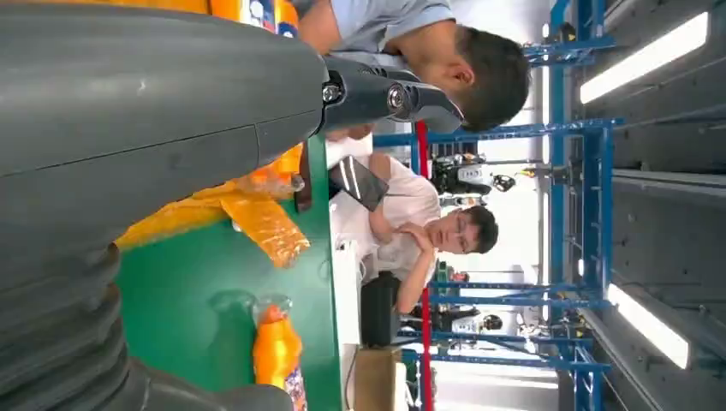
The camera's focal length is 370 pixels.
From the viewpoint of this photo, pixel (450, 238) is 1.29 m away.
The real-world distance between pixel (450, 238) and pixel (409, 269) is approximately 0.26 m.
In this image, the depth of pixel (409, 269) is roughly 1.47 m.
